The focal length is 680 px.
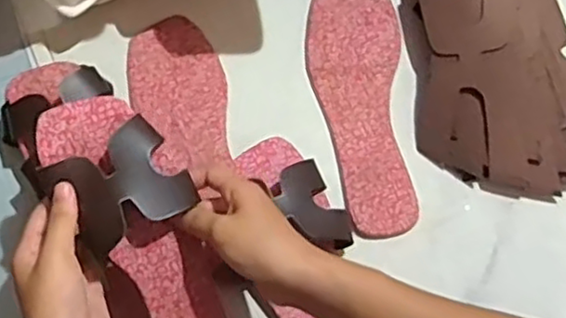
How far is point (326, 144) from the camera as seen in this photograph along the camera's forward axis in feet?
1.944

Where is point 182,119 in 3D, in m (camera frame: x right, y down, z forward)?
(-0.088, -0.035, 0.588)

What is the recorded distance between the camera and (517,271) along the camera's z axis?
22.79 inches

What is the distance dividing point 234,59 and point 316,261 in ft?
0.795

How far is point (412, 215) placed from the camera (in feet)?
1.892

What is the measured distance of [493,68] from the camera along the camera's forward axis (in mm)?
576

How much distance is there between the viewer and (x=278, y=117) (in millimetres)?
598

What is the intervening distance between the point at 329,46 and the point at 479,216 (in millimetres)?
199

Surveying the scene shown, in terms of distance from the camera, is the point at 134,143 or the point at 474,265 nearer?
the point at 134,143

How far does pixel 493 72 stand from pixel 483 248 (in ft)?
0.487

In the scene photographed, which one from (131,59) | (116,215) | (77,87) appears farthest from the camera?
(131,59)

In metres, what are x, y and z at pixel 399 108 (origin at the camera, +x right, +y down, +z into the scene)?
(0.103, -0.045, 0.605)

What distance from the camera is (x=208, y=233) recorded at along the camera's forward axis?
451mm

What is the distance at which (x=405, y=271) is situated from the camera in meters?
0.573

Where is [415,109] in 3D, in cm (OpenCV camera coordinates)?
(11.8, -4.4, 60.5)

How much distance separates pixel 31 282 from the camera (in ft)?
1.391

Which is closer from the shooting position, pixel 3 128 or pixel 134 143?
pixel 134 143

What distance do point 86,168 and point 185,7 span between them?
0.229 m

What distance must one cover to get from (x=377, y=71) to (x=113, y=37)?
0.240 meters

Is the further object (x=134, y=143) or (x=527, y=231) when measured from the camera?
(x=527, y=231)

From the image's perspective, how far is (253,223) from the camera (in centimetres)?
44.9

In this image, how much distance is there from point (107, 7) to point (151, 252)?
24.5 centimetres

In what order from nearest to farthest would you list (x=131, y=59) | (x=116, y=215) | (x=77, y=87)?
1. (x=116, y=215)
2. (x=77, y=87)
3. (x=131, y=59)
